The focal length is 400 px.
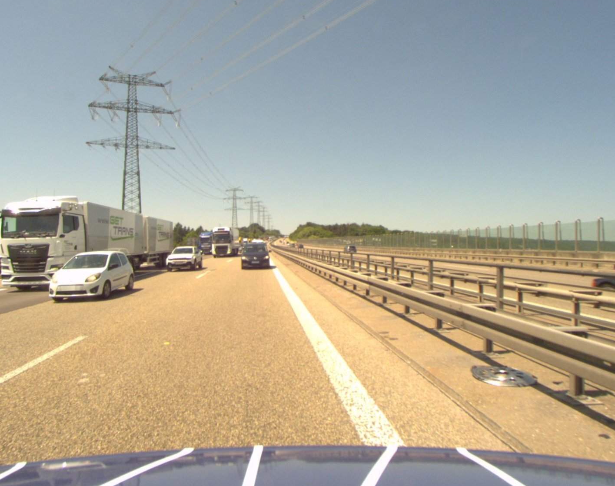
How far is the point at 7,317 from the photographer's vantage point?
29.8 feet

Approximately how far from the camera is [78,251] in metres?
15.0

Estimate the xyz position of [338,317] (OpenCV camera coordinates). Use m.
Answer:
(0.59, 1.60, 8.54)

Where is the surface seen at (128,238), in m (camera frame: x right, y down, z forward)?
(-10.08, -0.26, 20.95)

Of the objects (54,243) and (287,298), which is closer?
(287,298)

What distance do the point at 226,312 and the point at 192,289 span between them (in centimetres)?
547

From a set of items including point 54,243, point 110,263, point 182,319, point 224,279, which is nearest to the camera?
point 182,319

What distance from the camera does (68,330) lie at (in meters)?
7.53

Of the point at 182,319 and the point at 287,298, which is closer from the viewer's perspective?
the point at 182,319

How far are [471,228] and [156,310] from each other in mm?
45383

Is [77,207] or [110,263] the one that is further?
[77,207]

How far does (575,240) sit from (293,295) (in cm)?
2955

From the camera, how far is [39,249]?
44.3 ft

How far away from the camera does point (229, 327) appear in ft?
25.1

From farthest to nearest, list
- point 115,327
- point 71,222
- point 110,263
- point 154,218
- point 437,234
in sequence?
point 437,234, point 154,218, point 71,222, point 110,263, point 115,327

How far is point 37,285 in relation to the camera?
13559mm

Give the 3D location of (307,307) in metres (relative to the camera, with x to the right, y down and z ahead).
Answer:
(-0.09, 1.62, 10.02)

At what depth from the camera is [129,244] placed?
21028 millimetres

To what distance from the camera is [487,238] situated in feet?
148

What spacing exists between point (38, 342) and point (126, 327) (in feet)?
5.21

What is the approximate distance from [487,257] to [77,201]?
41.1 metres

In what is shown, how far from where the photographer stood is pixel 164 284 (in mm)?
16714

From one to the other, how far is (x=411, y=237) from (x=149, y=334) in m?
62.8
